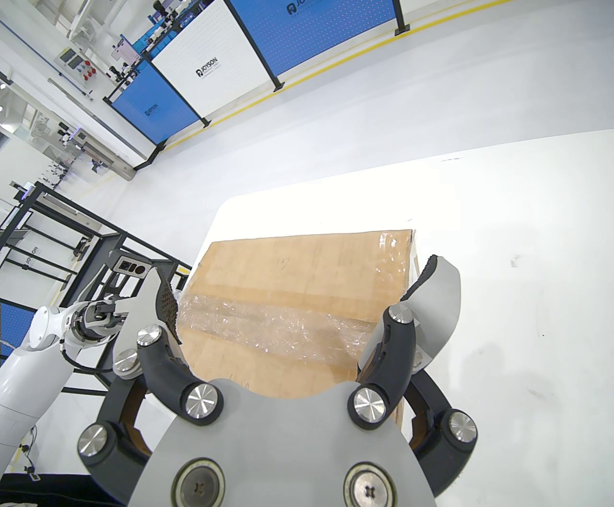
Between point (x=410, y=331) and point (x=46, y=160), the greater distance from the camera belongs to point (x=46, y=160).
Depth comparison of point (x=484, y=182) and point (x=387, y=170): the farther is point (x=387, y=170).
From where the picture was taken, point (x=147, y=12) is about 3.34m away.
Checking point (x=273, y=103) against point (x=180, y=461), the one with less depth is point (x=180, y=461).
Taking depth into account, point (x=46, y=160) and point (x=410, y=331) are 6.28m apart.
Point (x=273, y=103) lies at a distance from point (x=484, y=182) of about 2.81m.
